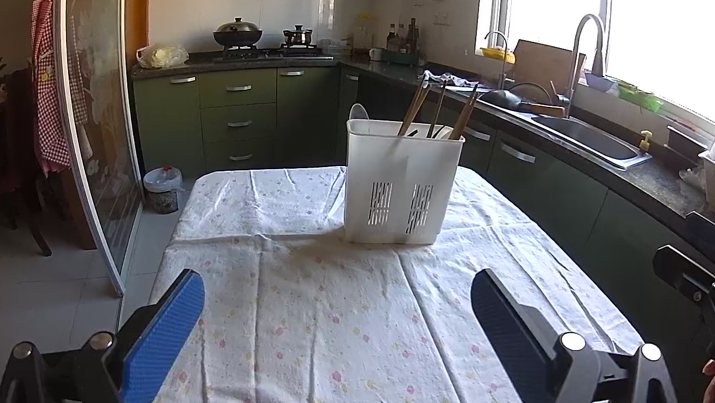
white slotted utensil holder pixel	(401, 188)
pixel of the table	(334, 338)
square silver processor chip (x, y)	Square silver processor chip not visible
